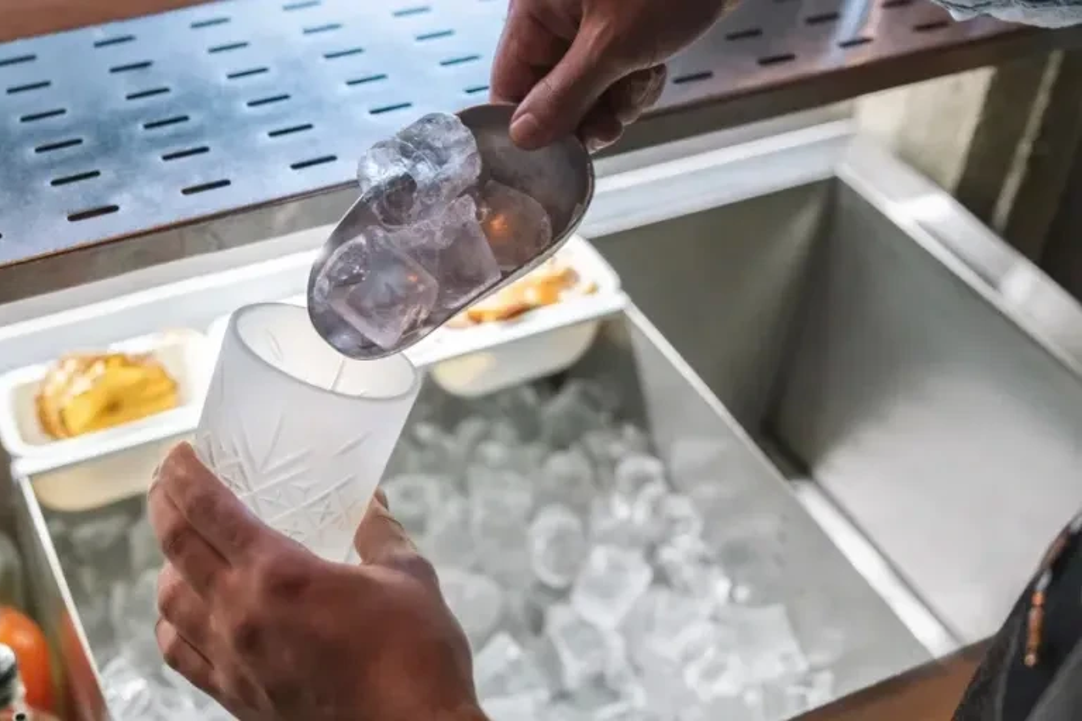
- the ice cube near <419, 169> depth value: 82.2 centimeters
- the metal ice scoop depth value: 81.1 centimeters
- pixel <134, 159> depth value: 91.5 centimeters
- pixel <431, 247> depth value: 82.3 centimeters
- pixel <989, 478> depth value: 117.2 centimeters
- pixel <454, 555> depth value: 118.2 centimeters
